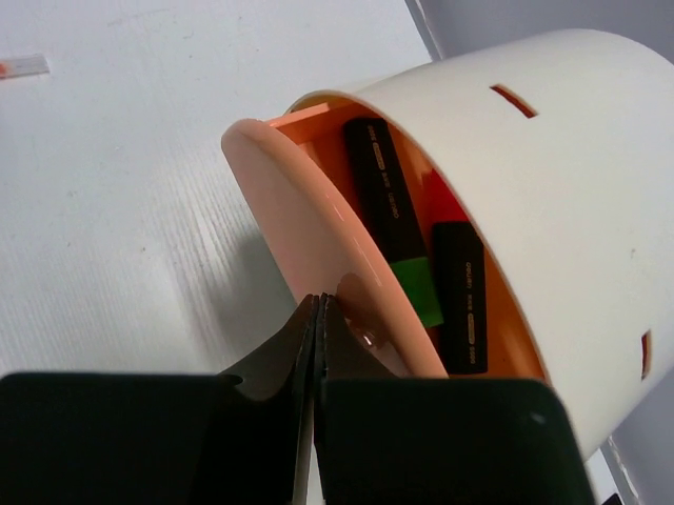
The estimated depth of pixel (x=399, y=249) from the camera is 0.19 m.
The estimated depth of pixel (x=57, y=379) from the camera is 0.03 m.
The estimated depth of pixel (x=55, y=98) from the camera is 0.33 m.
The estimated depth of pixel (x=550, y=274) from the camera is 0.14 m.
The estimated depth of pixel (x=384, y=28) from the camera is 0.46 m.
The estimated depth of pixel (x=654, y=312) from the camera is 0.15 m.
